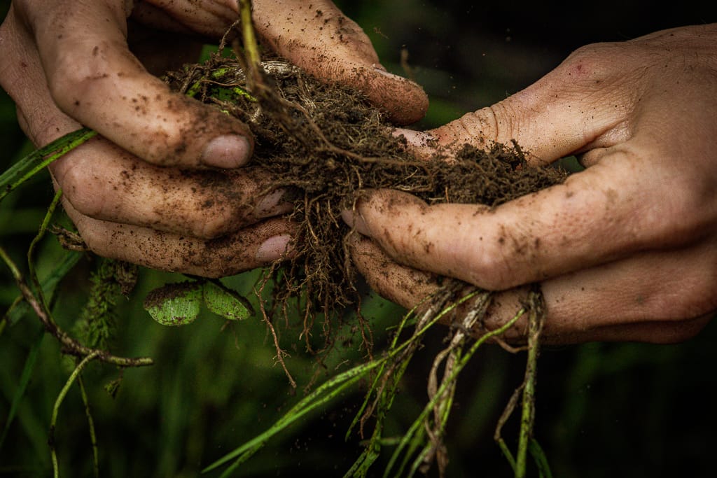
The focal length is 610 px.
Checking: how far is the green leaf at pixel column 175, row 303 from the clump of soil at pixel column 341, row 167?
A) 6.3 centimetres
B) 1.5 centimetres
C) 3.1 centimetres
=> A
I need the width of the green leaf at pixel column 175, row 303.
=> 1.2 centimetres
Longest visible extent of the clump of soil?
A) 11.1 centimetres
B) 5.8 centimetres
=> A
